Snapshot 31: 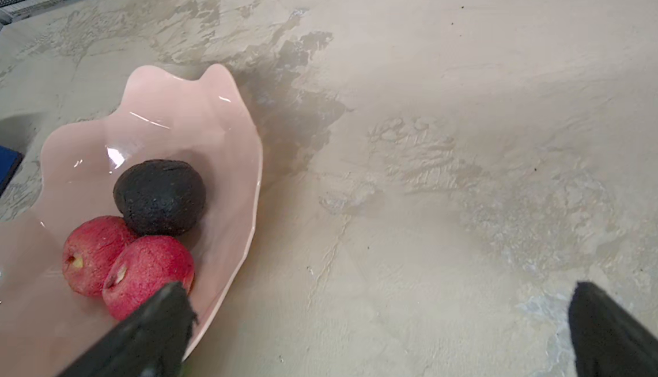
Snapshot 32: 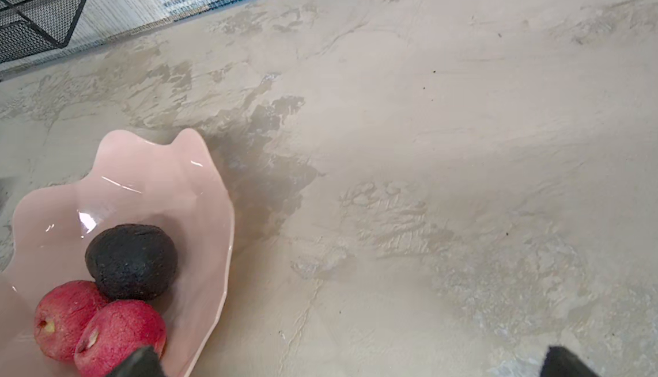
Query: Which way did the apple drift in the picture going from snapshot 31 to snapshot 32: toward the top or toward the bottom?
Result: toward the bottom
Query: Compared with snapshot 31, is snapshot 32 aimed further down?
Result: no
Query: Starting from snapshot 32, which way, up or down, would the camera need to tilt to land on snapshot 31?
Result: down
